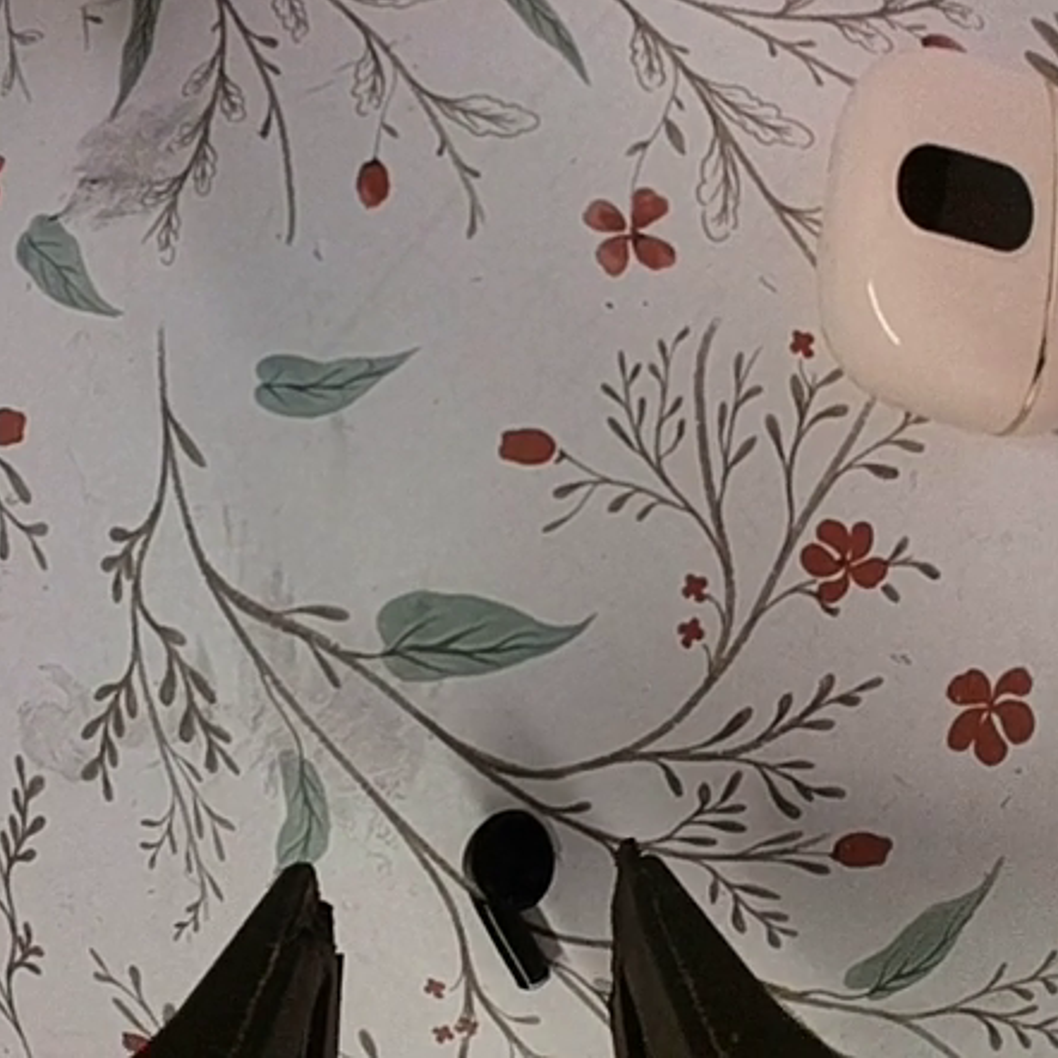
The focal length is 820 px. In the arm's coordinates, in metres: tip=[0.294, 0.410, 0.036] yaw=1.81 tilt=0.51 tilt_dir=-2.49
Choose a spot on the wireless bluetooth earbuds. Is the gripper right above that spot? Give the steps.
Wireless bluetooth earbuds: pixel (511, 858)
Going straight down, the gripper lands at: (506, 821)
Gap right in the picture ≈ 0.001 m
Gap up in the picture ≈ -0.006 m
Picture right, in the arm's axes = (cos(yaw), sin(yaw)) = (cos(1.81), sin(1.81)) = (-0.237, 0.972)
Picture up, in the arm's axes = (-sin(yaw), cos(yaw)) = (-0.972, -0.237)
Move = gap right * picture right + gap up * picture up = 0.001 * (-0.237, 0.972) + (-0.006) * (-0.972, -0.237) = (0.006, 0.002) m
Goal = tip + move = (0.294, 0.410) + (0.006, 0.002) = (0.300, 0.412) m
Distance to move = sqrt(0.006^2 + 0.002^2) = 0.006 m
Lined up (within 0.02 m)? 0.006 < 0.02, so yes
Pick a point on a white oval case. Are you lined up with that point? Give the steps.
White oval case: pixel (977, 245)
Going straight down, the gripper lands at: (506, 821)
Gap right in the picture ≈ 0.065 m
Gap up in the picture ≈ 0.079 m
Picture right, in the arm's axes = (cos(yaw), sin(yaw)) = (cos(1.81), sin(1.81)) = (-0.237, 0.972)
Picture up, in the arm's axes = (-sin(yaw), cos(yaw)) = (-0.972, -0.237)
Move = gap right * picture right + gap up * picture up = 0.065 * (-0.237, 0.972) + 0.079 * (-0.972, -0.237) = (-0.092, 0.044) m
Goal = tip + move = (0.294, 0.410) + (-0.092, 0.044) = (0.202, 0.454) m
Distance to move = sqrt((-0.092)^2 + 0.044^2) = 0.102 m
Lined up (within 0.02 m)? 0.102 >= 0.02, so no
